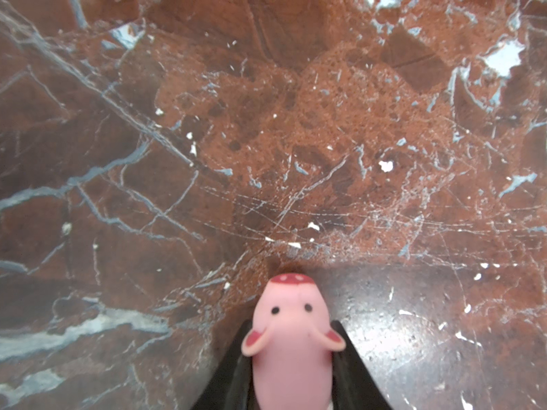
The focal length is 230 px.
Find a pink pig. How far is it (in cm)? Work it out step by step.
Location: (291, 340)
Edge pixels: (248, 333), (331, 355)
Size in pixels = sqrt((331 - 248)^2 + (355 - 333)^2) = 86 px
True size ≈ 2.9 cm
Distance from the camera = focal length * true size / size in pixels = 230 * 2.9 / 86 = 7.8 cm
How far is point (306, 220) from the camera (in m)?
0.102
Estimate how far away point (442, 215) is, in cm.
10.7
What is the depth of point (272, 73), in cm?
10.2
